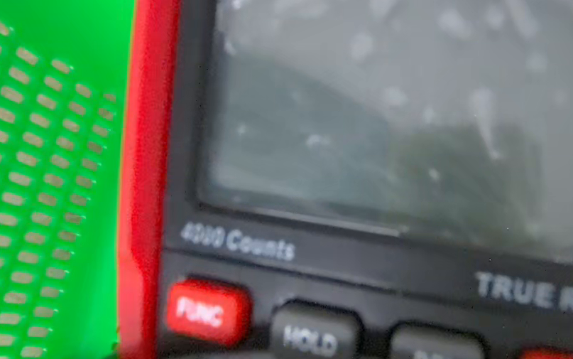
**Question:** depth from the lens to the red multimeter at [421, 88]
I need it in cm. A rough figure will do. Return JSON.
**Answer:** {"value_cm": 6}

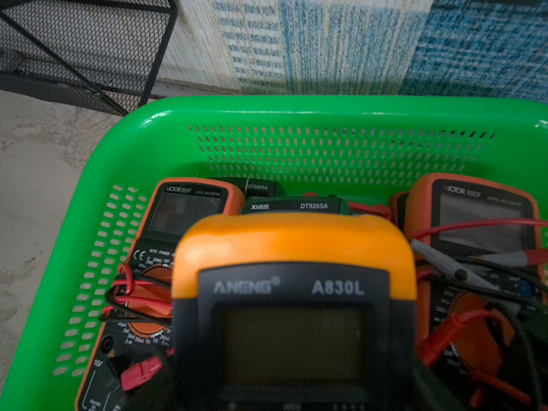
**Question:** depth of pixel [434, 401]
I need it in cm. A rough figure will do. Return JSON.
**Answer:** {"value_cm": 6}

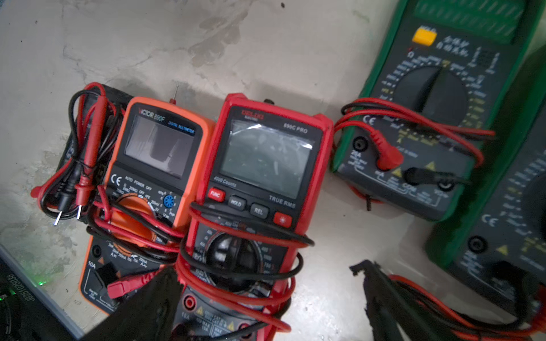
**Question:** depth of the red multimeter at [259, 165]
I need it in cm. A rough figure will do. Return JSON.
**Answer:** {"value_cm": 13}

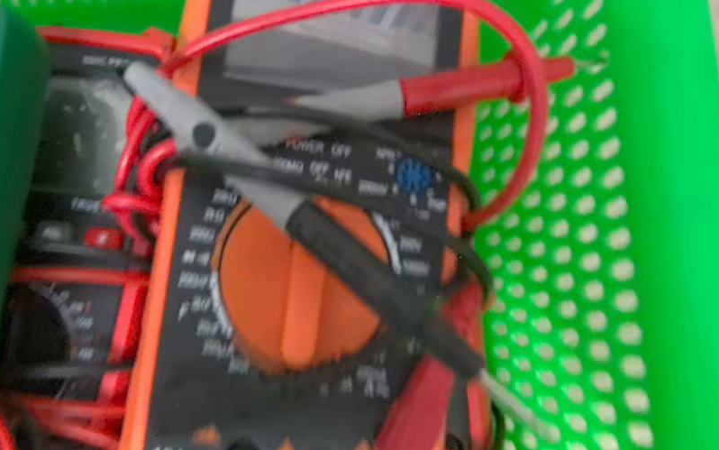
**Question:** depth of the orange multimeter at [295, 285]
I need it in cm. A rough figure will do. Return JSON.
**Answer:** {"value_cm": 15}

